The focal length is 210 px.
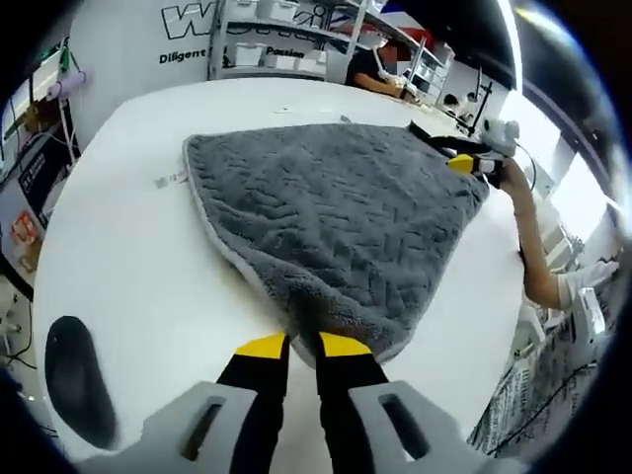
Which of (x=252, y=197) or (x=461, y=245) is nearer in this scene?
(x=252, y=197)

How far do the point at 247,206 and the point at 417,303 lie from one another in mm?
163

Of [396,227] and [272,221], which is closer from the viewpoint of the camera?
[272,221]

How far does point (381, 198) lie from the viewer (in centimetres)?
22.5

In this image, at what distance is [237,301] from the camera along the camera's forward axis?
129 mm

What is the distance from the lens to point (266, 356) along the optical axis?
0.081m

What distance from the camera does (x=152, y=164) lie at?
0.671 feet

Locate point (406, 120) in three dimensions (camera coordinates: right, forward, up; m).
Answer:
(0.360, 0.618, 0.436)

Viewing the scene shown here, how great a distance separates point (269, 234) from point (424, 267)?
145 mm

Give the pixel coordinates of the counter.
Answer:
[128, 247]

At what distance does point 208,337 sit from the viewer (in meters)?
0.110

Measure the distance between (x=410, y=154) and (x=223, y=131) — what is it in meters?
0.351

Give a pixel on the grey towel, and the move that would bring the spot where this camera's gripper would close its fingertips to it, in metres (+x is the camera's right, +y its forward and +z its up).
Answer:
(336,212), offset (0.028, 0.066, 0.075)

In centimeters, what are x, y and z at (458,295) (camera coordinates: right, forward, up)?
(15.2, 16.5, -5.7)

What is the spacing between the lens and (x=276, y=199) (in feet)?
0.603

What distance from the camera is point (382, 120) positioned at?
1.656ft

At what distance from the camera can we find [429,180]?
0.304m

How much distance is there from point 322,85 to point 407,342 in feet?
3.425

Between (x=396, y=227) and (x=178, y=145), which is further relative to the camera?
(x=178, y=145)
